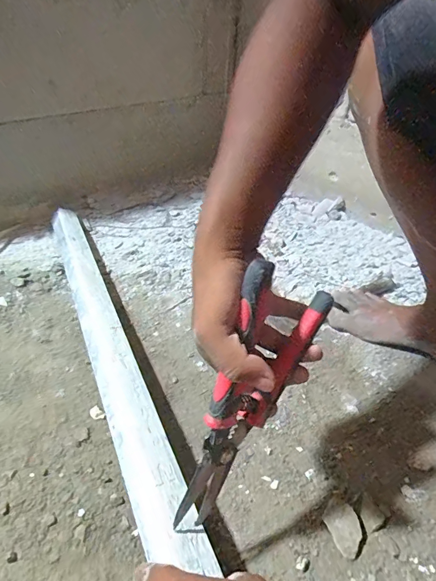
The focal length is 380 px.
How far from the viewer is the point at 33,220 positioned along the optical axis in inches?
30.46

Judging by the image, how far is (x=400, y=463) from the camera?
1.367 feet

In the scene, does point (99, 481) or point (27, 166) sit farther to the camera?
point (27, 166)

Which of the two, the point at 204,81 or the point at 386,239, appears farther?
the point at 204,81

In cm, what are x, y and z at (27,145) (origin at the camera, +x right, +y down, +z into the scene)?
(-36.3, -27.6, 72.8)

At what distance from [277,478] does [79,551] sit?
0.641 ft

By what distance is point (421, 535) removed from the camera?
1.187 ft

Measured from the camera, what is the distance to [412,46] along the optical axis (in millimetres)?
382

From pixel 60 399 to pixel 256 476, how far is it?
0.806ft

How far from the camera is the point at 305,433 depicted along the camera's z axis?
1.439ft

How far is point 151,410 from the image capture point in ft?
1.29

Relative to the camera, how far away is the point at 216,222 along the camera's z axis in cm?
27.7

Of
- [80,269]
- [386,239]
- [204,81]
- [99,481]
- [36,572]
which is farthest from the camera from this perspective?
[204,81]

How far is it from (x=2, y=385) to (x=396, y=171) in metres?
0.55

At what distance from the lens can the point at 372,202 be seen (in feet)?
2.65

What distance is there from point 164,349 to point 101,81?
20.18 inches

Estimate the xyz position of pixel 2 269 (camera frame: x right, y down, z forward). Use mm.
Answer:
(-375, -37, 666)

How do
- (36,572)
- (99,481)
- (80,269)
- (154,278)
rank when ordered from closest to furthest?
(36,572) → (99,481) → (80,269) → (154,278)

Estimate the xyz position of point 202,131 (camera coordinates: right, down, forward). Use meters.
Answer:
(-0.042, -0.437, 1.054)

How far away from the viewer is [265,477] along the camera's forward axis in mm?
396

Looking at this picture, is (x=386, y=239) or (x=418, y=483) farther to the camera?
(x=386, y=239)

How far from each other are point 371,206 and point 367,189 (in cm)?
3.7

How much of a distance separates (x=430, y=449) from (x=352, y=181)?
607 millimetres
